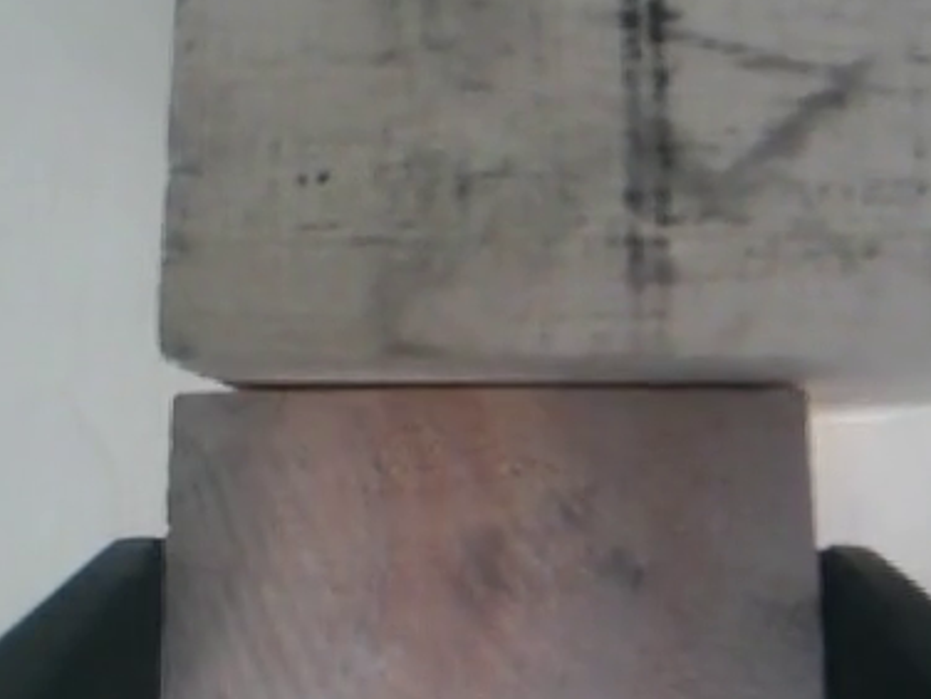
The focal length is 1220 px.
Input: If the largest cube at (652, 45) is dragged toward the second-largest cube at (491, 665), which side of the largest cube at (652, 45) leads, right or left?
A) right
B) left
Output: B
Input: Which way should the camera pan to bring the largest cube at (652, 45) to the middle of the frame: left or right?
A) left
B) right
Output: B
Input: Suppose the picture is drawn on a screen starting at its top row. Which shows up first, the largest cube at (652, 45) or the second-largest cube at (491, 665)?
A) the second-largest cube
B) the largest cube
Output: B
